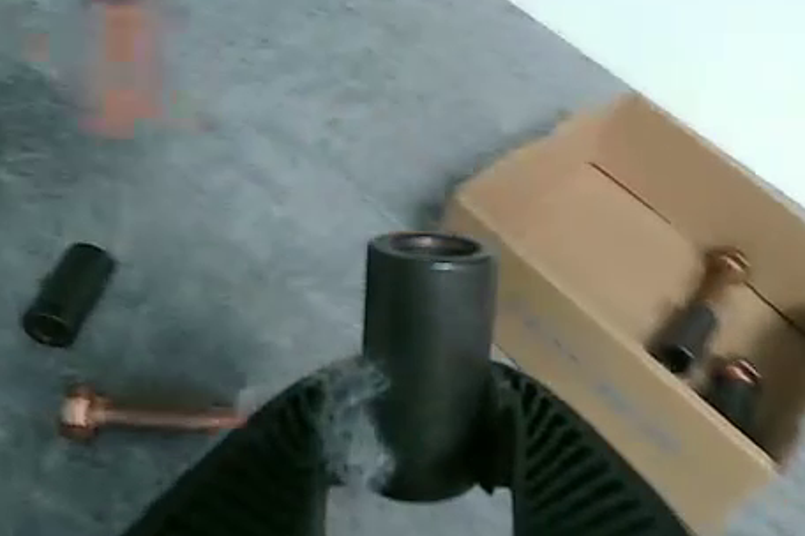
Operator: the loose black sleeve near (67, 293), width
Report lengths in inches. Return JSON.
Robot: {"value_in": 0.8}
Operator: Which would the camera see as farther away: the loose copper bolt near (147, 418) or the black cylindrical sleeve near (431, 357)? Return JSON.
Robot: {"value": "loose copper bolt"}
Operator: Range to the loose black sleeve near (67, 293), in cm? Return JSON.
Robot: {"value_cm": 27.1}
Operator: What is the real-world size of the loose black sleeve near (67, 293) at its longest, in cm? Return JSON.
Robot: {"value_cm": 3.9}
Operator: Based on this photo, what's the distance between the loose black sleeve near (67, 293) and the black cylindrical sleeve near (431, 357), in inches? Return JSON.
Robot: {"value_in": 8.4}
